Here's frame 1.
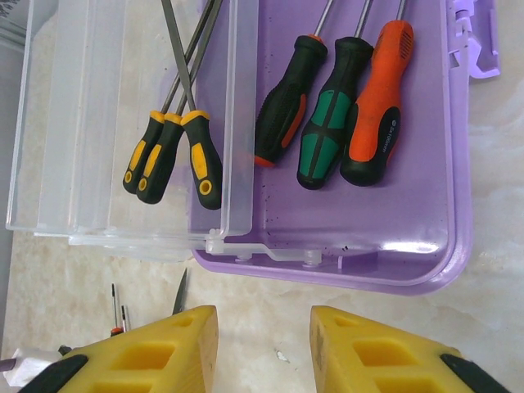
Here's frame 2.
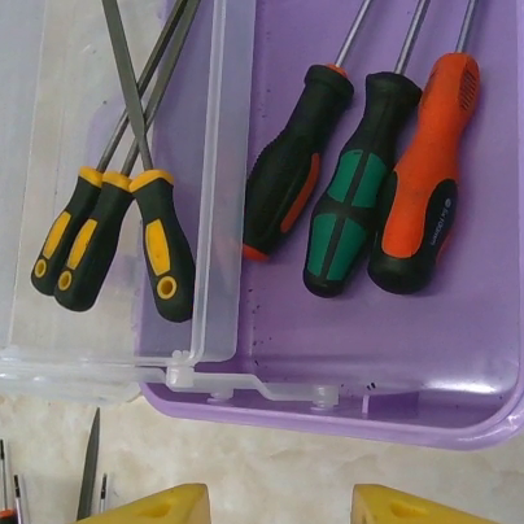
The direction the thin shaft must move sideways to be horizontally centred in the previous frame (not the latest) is right.
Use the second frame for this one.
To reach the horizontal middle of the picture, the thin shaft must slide left.
